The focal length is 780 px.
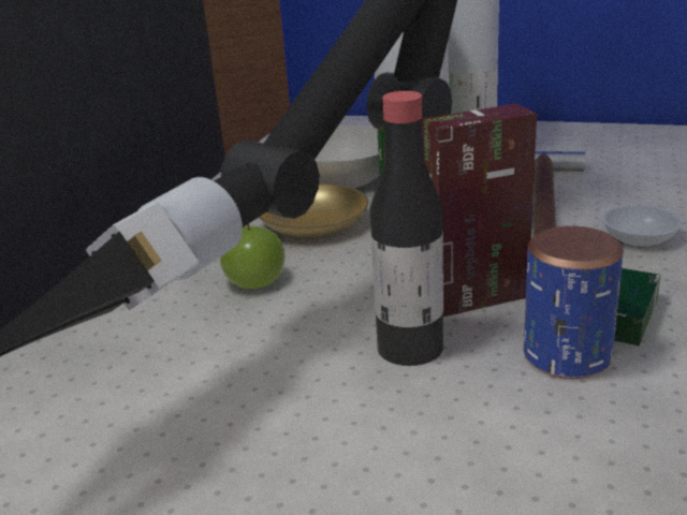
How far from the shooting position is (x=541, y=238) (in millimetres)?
634

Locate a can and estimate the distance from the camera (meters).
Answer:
(571, 300), 0.607 meters

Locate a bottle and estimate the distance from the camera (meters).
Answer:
(407, 241), 0.622 meters

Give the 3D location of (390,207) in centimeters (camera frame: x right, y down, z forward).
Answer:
(3.7, -4.0, 61.6)

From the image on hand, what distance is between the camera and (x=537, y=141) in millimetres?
1185

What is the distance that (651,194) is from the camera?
974mm

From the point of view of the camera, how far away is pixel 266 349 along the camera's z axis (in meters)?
0.715

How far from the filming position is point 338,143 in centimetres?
113.3

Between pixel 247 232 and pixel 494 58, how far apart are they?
1.340ft

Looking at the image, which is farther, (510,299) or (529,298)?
(510,299)

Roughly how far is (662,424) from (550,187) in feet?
1.403

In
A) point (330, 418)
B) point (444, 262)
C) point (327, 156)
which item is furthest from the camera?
point (327, 156)

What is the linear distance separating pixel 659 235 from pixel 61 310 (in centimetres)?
61.6

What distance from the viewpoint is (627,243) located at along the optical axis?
2.769 feet

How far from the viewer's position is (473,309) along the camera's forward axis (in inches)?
29.57

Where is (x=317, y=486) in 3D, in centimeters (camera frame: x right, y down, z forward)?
(-1.9, 16.3, 55.1)

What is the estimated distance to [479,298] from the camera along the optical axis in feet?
2.453

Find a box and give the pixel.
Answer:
[483, 202]

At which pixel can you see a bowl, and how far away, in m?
(323,212), 0.980 m

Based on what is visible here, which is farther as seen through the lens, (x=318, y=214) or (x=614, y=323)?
(x=318, y=214)

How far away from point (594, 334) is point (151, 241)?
0.351m
